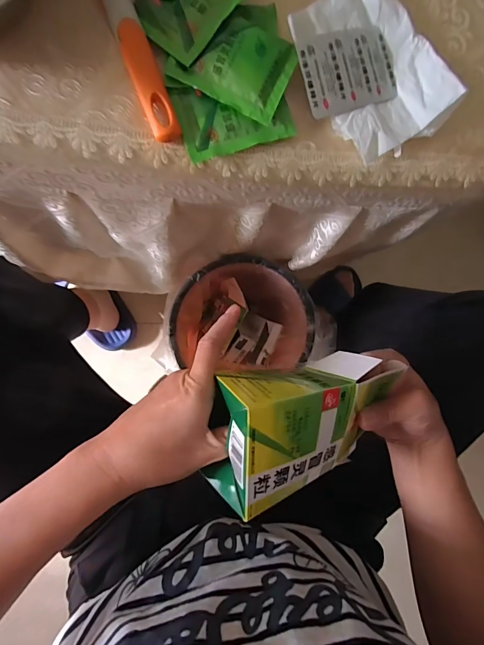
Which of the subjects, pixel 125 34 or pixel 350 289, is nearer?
pixel 125 34

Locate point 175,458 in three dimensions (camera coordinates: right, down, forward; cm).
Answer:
(-4.6, 9.4, 25.0)

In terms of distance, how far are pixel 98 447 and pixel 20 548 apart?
0.070 meters

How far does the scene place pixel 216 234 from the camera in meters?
0.461

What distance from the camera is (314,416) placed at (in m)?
0.246

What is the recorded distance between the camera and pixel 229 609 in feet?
0.710

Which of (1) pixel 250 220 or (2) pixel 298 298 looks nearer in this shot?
(1) pixel 250 220

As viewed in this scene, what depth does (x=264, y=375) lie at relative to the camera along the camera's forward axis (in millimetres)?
272

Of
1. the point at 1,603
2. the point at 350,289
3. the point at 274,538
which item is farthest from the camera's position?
the point at 350,289

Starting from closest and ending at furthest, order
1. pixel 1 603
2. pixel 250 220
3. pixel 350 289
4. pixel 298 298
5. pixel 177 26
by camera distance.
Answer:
pixel 1 603 < pixel 177 26 < pixel 250 220 < pixel 298 298 < pixel 350 289

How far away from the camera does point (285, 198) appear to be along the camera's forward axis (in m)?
0.358

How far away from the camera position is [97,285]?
1.849 ft

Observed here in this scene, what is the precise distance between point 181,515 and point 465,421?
1.113 ft

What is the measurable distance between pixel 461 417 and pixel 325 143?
35.0 centimetres

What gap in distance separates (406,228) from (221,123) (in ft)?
0.904

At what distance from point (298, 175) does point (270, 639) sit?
12.23 inches

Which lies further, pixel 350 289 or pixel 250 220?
pixel 350 289

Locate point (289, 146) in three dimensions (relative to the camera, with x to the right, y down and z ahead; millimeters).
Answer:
(38, -139, 286)

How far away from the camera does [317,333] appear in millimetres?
575

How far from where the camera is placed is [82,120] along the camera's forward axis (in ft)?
0.860

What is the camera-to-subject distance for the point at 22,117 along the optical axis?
0.255 metres

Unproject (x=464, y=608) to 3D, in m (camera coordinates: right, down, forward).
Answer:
(0.169, 0.217, 0.273)

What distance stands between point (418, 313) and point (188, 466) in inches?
14.23
